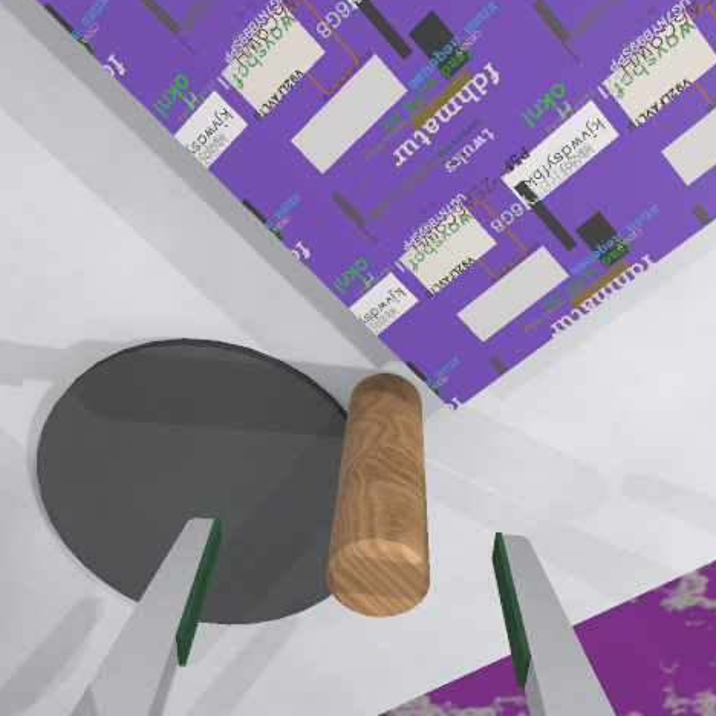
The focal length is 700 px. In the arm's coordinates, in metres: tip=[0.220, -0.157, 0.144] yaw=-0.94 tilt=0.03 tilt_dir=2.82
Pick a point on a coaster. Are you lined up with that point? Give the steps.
Coaster: at (198, 459)
Going straight down, the gripper lands at: (368, 402)
Gap right in the image ≈ -0.048 m
Gap up in the image ≈ -0.020 m
Image right, in the arm's axes = (cos(yaw), sin(yaw)) = (cos(-0.94), sin(-0.94)) = (0.590, -0.808)
Image up, in the arm's axes = (-sin(yaw), cos(yaw)) = (0.808, 0.590)
Move = gap right × image right + gap up × image up = -0.048 × (0.590, -0.808) + (-0.020) × (0.808, 0.590) = (-0.044, 0.027) m
Target = tip + move = (0.220, -0.157) + (-0.044, 0.027) = (0.176, -0.130) m
Length of the move = √((-0.044)² + 0.027²) = 0.052 m
Lined up (within 0.02 m)? 0.052 ≥ 0.02, so no
